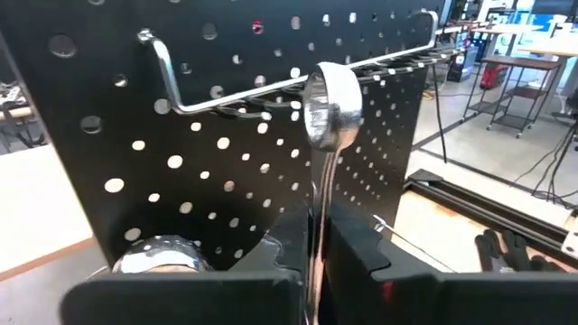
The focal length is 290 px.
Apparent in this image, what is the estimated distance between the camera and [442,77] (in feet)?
15.794

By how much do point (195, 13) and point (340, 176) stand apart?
0.167 m

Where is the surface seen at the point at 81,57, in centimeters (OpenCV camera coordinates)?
(-6.9, -3.6, 9.5)

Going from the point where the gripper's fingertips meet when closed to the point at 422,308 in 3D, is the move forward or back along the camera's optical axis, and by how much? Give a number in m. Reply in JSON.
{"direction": "back", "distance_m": 0.069}

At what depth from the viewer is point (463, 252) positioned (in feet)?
1.725

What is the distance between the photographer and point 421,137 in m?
3.131

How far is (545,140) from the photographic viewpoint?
116.40 inches

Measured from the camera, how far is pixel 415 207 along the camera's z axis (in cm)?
64.5

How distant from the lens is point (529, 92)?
10.628 ft

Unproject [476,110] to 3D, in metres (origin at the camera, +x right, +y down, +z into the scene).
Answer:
(2.314, -0.691, 3.632)

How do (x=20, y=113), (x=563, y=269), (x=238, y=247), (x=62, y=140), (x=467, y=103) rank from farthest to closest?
1. (x=467, y=103)
2. (x=20, y=113)
3. (x=563, y=269)
4. (x=238, y=247)
5. (x=62, y=140)

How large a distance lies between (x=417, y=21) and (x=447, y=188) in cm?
54.4

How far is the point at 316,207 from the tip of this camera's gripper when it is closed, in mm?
17

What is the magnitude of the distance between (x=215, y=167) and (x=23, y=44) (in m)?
0.084

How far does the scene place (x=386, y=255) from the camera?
65 millimetres

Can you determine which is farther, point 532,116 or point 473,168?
point 532,116

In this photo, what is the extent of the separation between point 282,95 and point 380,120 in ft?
0.448

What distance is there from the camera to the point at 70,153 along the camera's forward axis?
10.2 cm

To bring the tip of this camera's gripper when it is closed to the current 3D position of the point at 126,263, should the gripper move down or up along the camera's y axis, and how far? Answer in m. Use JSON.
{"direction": "down", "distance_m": 0.019}

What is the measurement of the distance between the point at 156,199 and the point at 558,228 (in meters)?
0.712

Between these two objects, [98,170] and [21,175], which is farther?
[21,175]

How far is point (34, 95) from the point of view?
0.090m

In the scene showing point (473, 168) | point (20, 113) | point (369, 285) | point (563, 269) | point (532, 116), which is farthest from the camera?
point (532, 116)

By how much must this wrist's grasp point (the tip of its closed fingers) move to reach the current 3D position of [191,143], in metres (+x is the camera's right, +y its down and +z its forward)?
(-0.057, -0.030, 0.026)

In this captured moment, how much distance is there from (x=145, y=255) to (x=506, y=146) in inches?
137.94

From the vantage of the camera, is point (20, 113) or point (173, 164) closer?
point (173, 164)

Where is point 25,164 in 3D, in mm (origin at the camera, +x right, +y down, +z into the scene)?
(-1002, -4, 1091)
